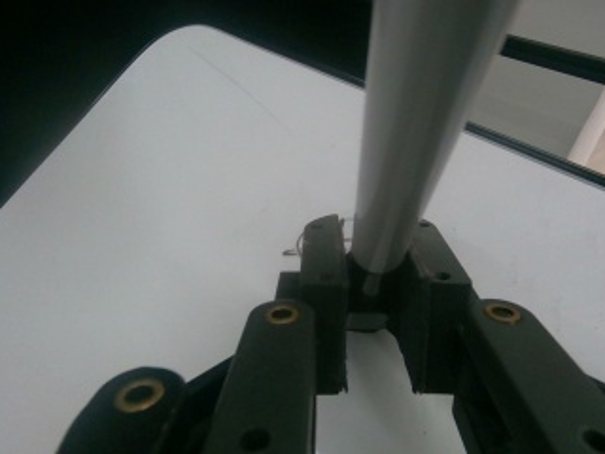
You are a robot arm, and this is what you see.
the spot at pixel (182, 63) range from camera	7.9 inches.
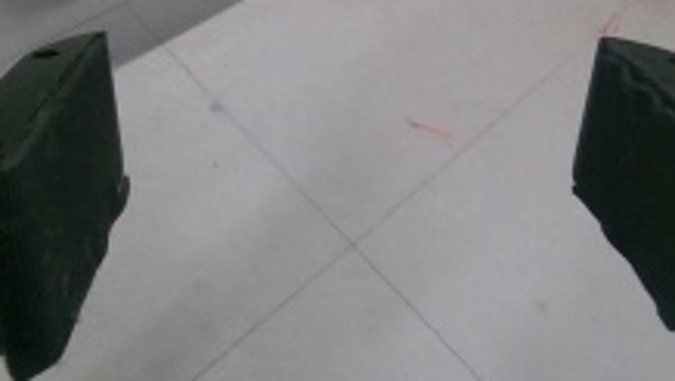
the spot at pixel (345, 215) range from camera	6.5 inches.
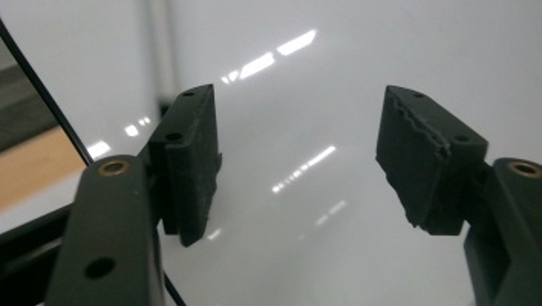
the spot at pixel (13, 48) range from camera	5.3 inches.
